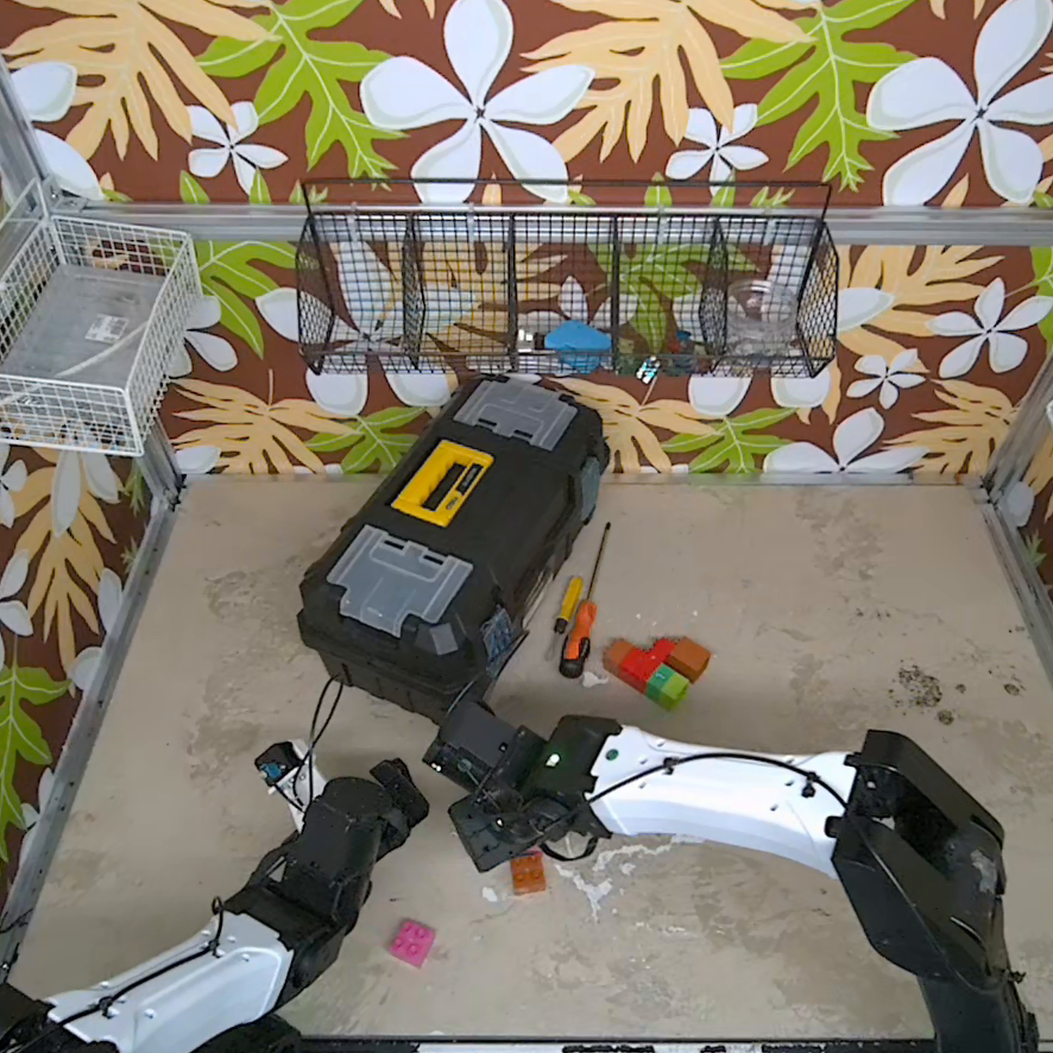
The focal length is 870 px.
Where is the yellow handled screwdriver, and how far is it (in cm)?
(573, 593), 109.2 cm
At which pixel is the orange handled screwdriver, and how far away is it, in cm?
(581, 626), 105.6 cm
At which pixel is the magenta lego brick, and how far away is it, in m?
(411, 941), 0.825 m
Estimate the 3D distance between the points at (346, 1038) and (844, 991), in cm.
46.5
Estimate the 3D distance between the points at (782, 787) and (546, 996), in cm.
41.8
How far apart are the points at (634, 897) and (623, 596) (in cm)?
37.4
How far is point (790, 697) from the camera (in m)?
1.018
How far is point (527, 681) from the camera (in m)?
1.020
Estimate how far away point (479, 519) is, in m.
0.949
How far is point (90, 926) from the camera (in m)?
0.859
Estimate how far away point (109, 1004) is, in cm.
48.2
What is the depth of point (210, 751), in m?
0.968
